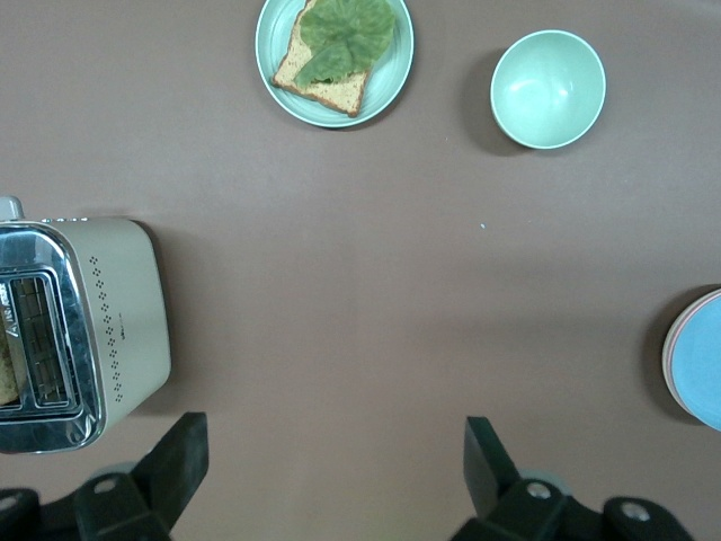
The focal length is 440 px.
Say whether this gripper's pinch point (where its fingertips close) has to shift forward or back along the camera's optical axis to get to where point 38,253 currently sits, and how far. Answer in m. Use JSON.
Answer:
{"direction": "forward", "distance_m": 0.270}

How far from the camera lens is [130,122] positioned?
58.8cm

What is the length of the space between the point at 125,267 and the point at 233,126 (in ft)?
0.753

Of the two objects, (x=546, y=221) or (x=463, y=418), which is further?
(x=463, y=418)

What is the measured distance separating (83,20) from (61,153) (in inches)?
6.95

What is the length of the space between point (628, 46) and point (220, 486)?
83.6 centimetres

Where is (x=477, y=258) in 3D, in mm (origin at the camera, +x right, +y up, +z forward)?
(155, 23, 598)

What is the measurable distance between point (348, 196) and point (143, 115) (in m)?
0.298

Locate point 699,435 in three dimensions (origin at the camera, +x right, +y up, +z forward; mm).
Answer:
(480, -230, 621)

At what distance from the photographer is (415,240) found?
0.598m

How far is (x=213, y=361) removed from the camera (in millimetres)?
632

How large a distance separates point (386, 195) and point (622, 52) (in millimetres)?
351

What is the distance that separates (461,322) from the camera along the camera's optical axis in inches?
24.07

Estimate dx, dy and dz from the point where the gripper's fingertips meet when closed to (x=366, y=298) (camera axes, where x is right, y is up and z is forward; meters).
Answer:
(0.014, 0.031, 0.447)

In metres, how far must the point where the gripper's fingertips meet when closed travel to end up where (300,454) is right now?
0.533

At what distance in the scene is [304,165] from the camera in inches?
23.18

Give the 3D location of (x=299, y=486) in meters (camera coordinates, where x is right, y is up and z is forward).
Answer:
(-0.098, -0.318, 0.656)

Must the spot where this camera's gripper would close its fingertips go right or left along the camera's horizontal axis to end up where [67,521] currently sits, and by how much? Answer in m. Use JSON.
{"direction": "left", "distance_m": 0.058}

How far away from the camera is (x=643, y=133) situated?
1.861 ft

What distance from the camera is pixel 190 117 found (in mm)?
584

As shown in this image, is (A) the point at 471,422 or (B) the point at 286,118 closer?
(A) the point at 471,422

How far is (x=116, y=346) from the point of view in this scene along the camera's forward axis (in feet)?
1.620

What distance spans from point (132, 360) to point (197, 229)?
0.192 meters

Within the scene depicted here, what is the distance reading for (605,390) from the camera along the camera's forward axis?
0.617 m

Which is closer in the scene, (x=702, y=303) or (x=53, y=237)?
(x=53, y=237)

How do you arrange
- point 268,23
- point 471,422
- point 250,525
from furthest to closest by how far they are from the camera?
point 250,525 > point 268,23 > point 471,422

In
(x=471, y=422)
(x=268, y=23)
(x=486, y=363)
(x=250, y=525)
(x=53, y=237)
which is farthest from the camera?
(x=250, y=525)
